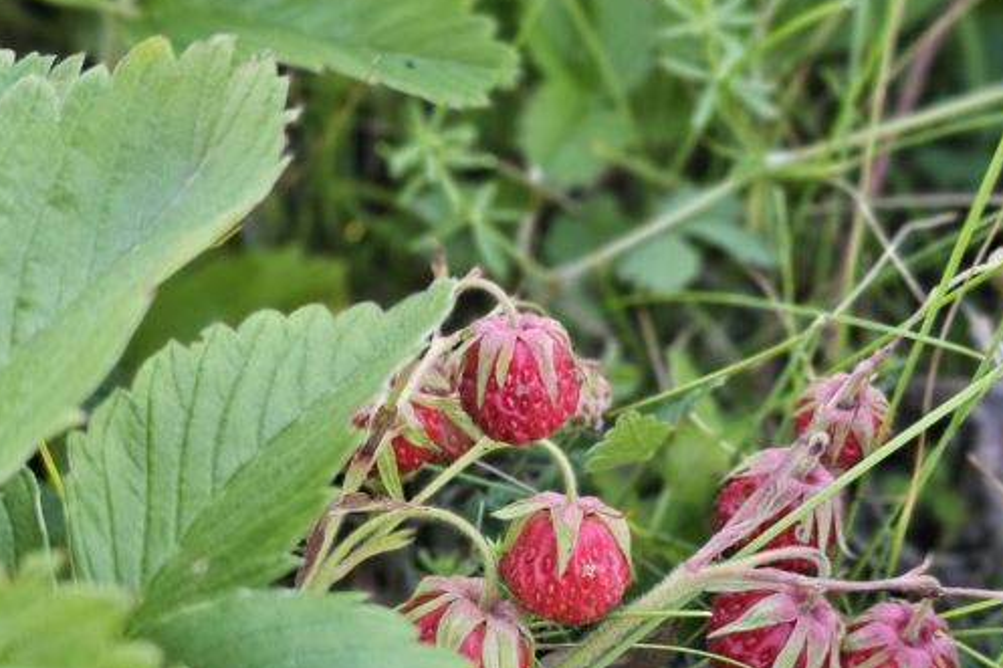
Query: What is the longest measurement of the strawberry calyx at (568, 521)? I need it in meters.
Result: 0.013 m.
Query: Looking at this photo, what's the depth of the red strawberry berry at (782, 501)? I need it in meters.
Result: 0.236 m.
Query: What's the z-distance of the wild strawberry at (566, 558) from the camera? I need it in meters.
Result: 0.222 m.
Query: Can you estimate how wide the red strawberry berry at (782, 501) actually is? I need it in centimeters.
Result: 1.2 cm.
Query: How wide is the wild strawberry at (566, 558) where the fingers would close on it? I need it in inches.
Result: 0.5 in.
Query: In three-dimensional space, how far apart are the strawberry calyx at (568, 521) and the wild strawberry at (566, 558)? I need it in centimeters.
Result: 0.3 cm.
